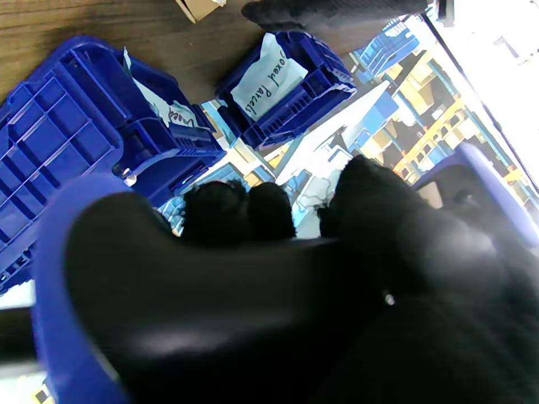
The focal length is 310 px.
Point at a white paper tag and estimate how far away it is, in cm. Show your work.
Pixel: (274, 74)
Edges: (235, 102), (285, 55)
Span in the image = sqrt((285 - 235)^2 + (102 - 55)^2) = 69 px
True span: about 12.4 cm
Distance = focal length * true span / span in the image = 310 * 12.4 / 69 = 55.7 cm
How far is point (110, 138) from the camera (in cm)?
25.6
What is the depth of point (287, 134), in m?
0.74
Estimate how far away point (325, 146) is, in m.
0.88
